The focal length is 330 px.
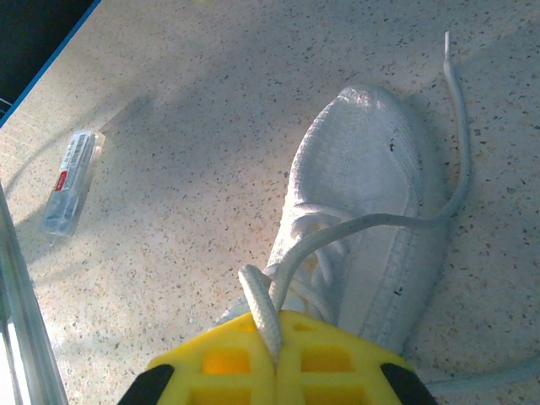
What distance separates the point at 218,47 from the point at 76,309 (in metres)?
0.29

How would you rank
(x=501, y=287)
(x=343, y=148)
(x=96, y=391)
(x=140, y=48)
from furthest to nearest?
(x=140, y=48), (x=96, y=391), (x=343, y=148), (x=501, y=287)

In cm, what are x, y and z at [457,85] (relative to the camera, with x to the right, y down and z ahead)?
(11.9, -7.7, 20.9)

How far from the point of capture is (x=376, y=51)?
0.812ft

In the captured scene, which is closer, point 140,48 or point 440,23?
point 440,23

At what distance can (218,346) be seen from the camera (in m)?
0.07

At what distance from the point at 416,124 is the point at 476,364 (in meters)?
0.13

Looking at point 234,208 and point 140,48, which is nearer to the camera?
point 234,208

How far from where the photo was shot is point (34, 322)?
327 millimetres

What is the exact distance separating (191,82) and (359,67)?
0.589ft

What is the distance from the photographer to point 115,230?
1.041 ft

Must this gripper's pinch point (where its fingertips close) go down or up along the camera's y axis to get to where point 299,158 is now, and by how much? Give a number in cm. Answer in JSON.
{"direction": "up", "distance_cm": 6.3}

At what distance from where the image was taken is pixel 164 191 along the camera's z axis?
0.30 m

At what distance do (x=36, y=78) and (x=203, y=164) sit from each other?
51.3 cm

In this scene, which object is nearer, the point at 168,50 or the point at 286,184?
the point at 286,184

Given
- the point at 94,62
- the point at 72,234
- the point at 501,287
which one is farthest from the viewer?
the point at 94,62

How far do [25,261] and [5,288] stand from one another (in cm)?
3.6

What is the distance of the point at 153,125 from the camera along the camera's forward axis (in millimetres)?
348

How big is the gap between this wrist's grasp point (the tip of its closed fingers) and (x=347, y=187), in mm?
112

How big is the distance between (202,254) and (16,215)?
0.32m

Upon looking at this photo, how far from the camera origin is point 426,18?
0.24 meters

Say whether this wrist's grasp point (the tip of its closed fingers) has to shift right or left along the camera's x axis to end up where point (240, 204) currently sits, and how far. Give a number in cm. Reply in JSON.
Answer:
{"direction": "left", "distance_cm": 2.6}

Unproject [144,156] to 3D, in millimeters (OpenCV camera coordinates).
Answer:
(-129, -50, 336)

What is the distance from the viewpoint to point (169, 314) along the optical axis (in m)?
0.25

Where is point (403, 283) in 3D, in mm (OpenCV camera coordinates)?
(64, 37, 160)

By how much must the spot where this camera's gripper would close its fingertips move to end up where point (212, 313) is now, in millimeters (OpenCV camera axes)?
(-43, 42, 141)

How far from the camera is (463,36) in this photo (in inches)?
8.60
